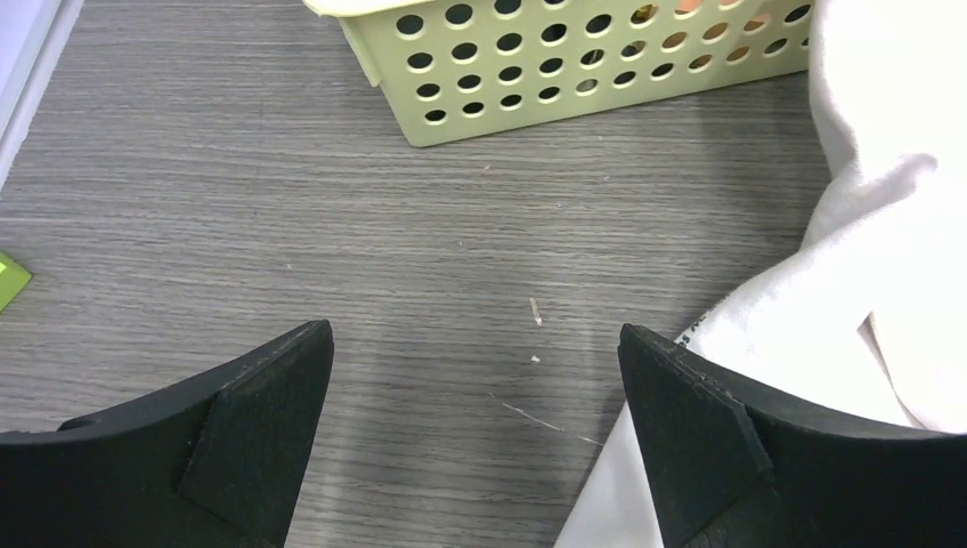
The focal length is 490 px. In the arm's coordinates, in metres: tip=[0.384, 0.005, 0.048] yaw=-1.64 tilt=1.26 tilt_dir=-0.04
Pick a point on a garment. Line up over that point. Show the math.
Garment: pixel (840, 325)
Going straight down, the gripper lands at: (481, 359)
Offset right in the image ≈ 0.115 m
Offset up in the image ≈ 0.004 m
Image right, in the arm's axes = (cos(yaw), sin(yaw)) = (cos(-1.64), sin(-1.64)) = (-0.069, -0.998)
Image up, in the arm's axes = (-sin(yaw), cos(yaw)) = (0.998, -0.069)
Move = offset right · image right + offset up · image up = 0.115 · (-0.069, -0.998) + 0.004 · (0.998, -0.069) = (-0.004, -0.115) m
Goal = tip + move = (0.384, 0.005) + (-0.004, -0.115) = (0.380, -0.110) m
Length of the move = √((-0.004)² + (-0.115)²) = 0.115 m
Lined up before the move (within 0.02 m)? 0.115 ≥ 0.02, so no
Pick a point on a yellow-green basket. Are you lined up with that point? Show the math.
Yellow-green basket: pixel (485, 67)
Going straight down, the gripper lands at: (481, 359)
Offset right in the image ≈ 0.005 m
Offset up in the image ≈ 0.089 m
Image right, in the arm's axes = (cos(yaw), sin(yaw)) = (cos(-1.64), sin(-1.64)) = (-0.069, -0.998)
Image up, in the arm's axes = (-sin(yaw), cos(yaw)) = (0.998, -0.069)
Move = offset right · image right + offset up · image up = 0.005 · (-0.069, -0.998) + 0.089 · (0.998, -0.069) = (0.088, -0.011) m
Goal = tip + move = (0.384, 0.005) + (0.088, -0.011) = (0.472, -0.006) m
Length of the move = √(0.088² + (-0.011)²) = 0.089 m
Lined up (within 0.02 m)? 0.089 ≥ 0.02, so no
